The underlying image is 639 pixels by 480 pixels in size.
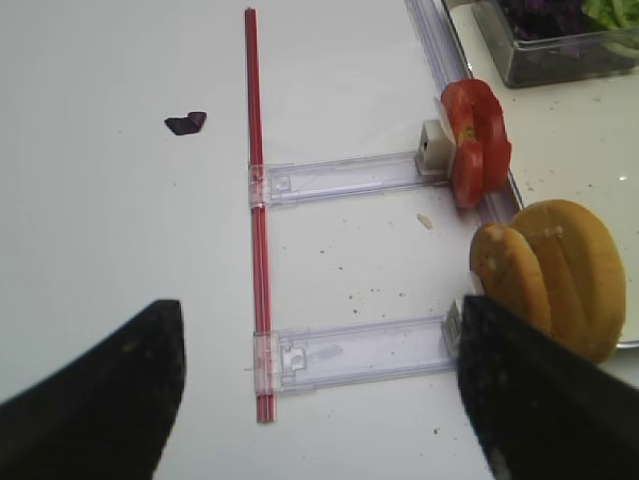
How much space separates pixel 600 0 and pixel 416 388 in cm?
35.8

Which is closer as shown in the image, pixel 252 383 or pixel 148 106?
pixel 252 383

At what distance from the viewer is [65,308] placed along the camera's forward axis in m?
0.366

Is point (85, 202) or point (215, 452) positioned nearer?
point (215, 452)

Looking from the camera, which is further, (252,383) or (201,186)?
(201,186)

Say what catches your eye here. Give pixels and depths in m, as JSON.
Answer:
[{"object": "plain bun halves", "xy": [552, 275], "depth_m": 0.276}]

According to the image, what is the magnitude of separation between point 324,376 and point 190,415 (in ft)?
0.277

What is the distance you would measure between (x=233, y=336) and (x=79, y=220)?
161 millimetres

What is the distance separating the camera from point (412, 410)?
31.7 centimetres

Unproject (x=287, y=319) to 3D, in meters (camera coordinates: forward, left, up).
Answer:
(0.350, 0.022, -0.053)

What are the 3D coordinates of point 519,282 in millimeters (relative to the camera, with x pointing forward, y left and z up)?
(257, -97, -20)

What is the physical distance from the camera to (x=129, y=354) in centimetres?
9.2

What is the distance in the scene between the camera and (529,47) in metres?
0.411

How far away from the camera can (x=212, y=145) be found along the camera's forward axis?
17.03 inches

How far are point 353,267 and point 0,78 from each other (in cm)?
39.2

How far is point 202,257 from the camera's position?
0.379 m

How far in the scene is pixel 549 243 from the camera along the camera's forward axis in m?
0.281

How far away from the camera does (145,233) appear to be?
393mm
